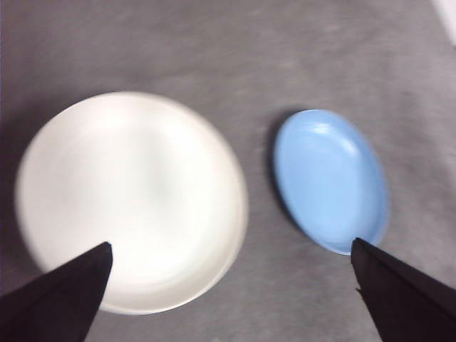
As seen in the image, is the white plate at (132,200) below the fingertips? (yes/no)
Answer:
no
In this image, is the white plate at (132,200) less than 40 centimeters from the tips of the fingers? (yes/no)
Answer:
yes
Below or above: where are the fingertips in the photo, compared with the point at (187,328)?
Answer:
above
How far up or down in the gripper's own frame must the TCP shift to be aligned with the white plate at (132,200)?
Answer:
6.3 centimeters down
